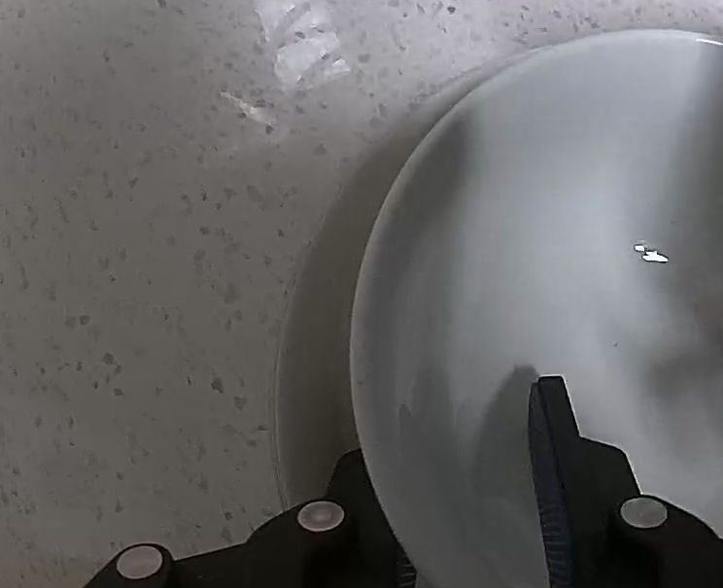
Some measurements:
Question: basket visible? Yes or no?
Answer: no

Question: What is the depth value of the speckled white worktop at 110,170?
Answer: roughly 7.2 inches

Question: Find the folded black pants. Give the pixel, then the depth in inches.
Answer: I don't see any folded black pants in this image.

